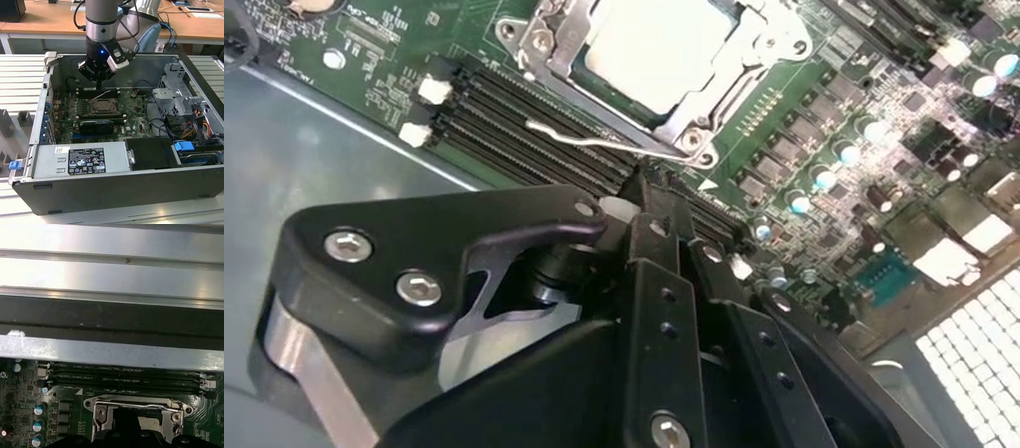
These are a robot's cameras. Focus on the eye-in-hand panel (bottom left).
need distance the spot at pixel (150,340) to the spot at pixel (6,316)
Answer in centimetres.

Roughly 4.3 centimetres in a straight line.

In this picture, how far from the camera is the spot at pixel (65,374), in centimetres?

Around 21.5 centimetres.

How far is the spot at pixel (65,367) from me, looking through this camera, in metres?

Depth: 0.214 metres.

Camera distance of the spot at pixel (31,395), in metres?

It's roughly 0.216 metres from the lens.

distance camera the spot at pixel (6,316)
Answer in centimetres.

The spot at pixel (6,316) sits about 6.7 centimetres away.

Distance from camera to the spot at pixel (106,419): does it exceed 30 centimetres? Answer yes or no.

no

